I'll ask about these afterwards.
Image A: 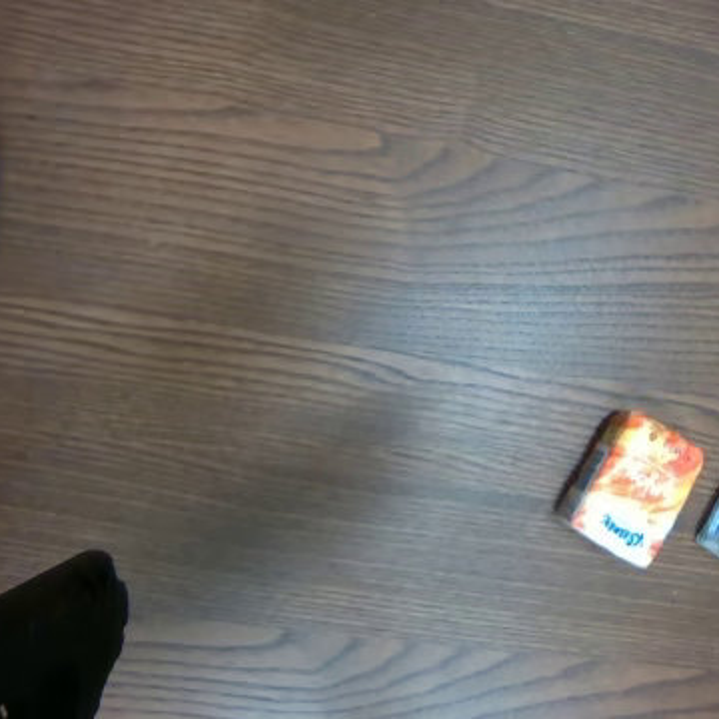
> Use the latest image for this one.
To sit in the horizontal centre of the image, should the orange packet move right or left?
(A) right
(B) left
(B) left
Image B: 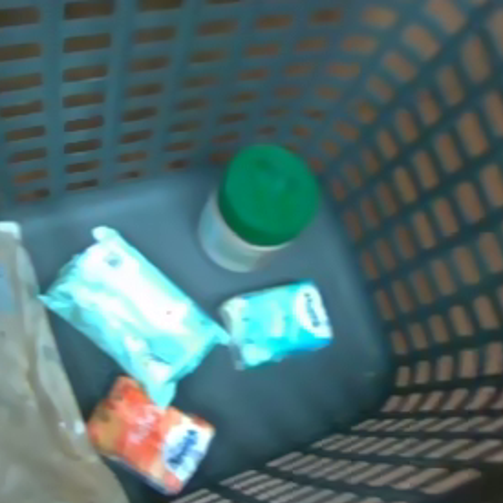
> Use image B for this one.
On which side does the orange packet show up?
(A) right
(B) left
(B) left
